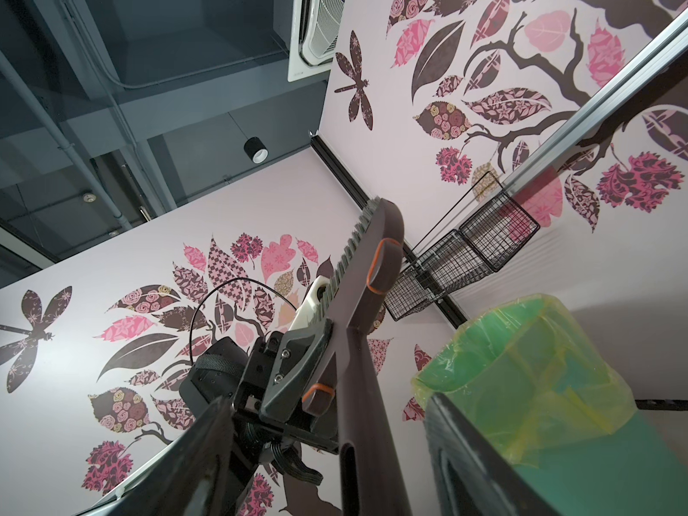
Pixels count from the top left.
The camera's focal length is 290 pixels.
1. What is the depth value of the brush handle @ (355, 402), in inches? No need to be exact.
5 in
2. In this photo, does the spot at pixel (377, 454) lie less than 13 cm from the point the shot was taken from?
yes
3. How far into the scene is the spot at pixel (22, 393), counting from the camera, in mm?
567 mm
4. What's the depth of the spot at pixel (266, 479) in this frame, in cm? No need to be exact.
62 cm
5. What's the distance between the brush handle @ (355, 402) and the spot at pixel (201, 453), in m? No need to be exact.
0.06 m
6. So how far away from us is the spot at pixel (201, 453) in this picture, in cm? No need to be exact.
7 cm
